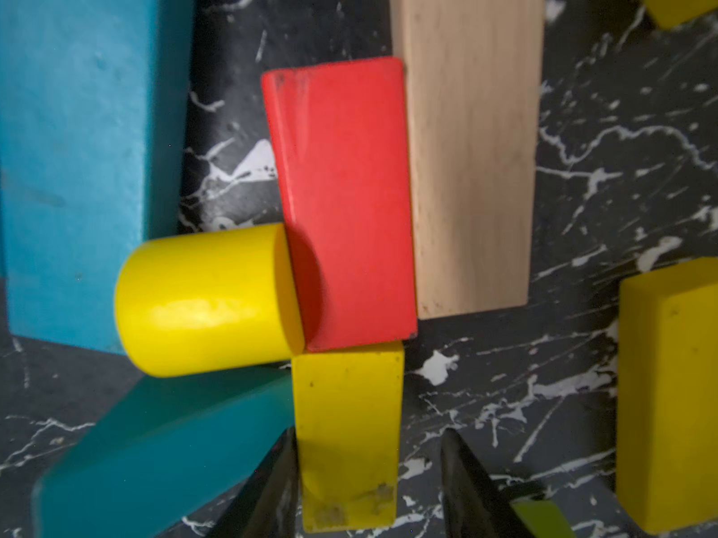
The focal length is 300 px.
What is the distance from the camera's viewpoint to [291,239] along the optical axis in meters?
0.070

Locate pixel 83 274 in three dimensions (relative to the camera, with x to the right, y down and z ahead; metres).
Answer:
(-0.062, 0.001, 0.070)

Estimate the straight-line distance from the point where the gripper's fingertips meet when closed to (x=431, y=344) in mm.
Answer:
35

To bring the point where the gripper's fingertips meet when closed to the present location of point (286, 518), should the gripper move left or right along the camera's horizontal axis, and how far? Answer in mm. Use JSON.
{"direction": "left", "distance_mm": 24}

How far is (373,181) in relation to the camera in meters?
0.067

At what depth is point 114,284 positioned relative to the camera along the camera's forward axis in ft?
0.234

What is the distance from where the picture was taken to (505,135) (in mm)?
65

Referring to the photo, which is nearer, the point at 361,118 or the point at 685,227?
the point at 361,118

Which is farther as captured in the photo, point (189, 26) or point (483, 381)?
point (483, 381)

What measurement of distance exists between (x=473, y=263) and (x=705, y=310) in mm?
68

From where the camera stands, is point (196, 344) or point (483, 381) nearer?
point (196, 344)

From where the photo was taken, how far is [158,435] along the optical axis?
6.8 centimetres

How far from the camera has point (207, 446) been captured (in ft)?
0.254

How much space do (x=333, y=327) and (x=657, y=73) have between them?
0.105 metres

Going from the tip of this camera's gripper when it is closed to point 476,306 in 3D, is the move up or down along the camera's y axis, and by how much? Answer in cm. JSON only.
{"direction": "up", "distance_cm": 4.3}

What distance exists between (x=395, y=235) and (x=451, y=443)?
0.057 metres

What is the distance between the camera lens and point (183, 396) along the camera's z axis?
7.9 centimetres

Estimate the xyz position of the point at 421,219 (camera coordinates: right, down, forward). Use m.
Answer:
(0.014, -0.011, 0.070)

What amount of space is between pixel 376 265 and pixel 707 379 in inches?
4.14

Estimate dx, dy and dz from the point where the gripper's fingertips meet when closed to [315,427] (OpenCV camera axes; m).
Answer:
(-0.016, -0.011, -0.010)

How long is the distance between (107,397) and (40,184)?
6.3 centimetres

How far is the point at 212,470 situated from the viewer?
0.266ft

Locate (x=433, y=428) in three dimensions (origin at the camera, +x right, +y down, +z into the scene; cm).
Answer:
(2.6, 5.2, 10.5)

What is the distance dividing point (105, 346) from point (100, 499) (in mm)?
30

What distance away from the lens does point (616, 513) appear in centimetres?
12.0
